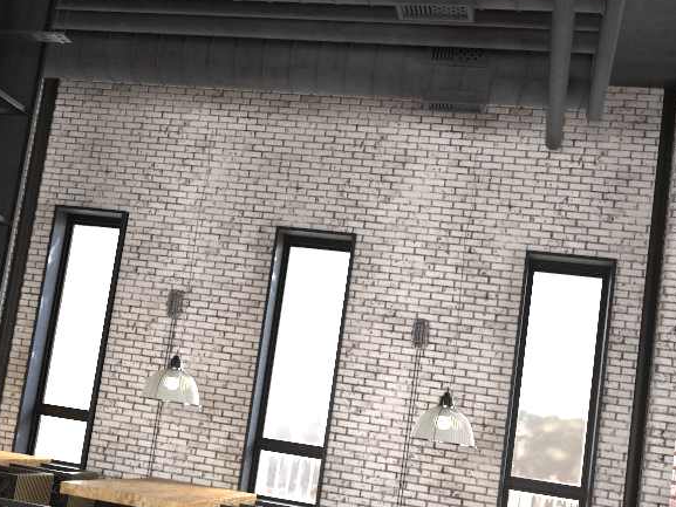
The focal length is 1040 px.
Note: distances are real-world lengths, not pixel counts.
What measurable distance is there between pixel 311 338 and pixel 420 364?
1.19 meters

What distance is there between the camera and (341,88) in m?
8.91

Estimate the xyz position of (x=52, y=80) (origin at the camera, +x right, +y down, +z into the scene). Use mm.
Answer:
(-3084, -1874, 11051)

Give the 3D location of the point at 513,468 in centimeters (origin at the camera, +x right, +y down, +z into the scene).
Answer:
(163, 201, 979)

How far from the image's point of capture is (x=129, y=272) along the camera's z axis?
10.5 meters

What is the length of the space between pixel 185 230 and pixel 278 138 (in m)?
1.32

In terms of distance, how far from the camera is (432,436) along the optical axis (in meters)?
8.02

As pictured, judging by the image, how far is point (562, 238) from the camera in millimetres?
9822

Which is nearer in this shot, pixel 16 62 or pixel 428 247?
pixel 16 62

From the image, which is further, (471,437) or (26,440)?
(26,440)

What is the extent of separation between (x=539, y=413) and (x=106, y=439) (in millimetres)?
4224

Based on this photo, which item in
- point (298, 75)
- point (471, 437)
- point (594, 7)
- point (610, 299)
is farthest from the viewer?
point (610, 299)

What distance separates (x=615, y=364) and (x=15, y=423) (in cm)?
590

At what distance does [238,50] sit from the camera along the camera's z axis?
8.92 m

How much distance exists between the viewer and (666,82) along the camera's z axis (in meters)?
9.76

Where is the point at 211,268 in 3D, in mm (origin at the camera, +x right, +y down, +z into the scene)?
(-1272, 153, 10366)

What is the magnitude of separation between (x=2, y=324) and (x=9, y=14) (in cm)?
437

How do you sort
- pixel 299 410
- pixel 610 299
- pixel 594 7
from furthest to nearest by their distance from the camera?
pixel 299 410, pixel 610 299, pixel 594 7

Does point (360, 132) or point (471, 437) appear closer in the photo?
point (471, 437)

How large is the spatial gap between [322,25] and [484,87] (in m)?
1.42

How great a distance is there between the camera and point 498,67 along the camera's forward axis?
27.8ft

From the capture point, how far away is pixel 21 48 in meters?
7.05

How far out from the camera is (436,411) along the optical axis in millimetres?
8145
